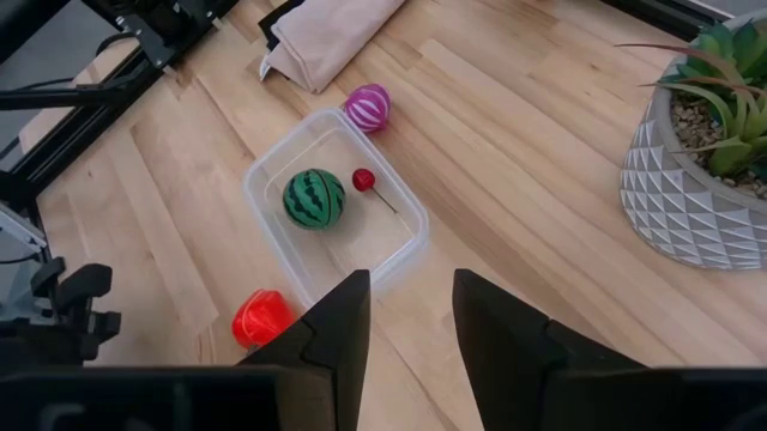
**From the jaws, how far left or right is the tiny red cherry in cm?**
For the tiny red cherry: 3.0 centimeters to the left.

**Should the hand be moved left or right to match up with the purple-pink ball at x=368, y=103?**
Hmm, left.

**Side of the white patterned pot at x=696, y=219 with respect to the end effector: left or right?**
Looks like right.

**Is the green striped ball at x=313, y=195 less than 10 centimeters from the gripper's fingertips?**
no

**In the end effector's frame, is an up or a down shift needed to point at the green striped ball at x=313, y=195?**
In gripper coordinates, the vertical direction toward the green striped ball at x=313, y=195 is down.

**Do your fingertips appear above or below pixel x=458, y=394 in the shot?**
In the shot, the fingertips are above pixel x=458, y=394.

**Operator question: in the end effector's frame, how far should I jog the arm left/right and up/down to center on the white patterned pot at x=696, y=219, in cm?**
In the gripper frame, pointing the fingers straight at the white patterned pot at x=696, y=219 calls for a shift of 18.0 centimeters to the right and 2.6 centimeters down.

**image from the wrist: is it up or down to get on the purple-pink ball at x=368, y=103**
Needs to go up.

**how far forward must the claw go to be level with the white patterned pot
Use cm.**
12.2 centimeters ahead.

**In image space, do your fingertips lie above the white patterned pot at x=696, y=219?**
No.

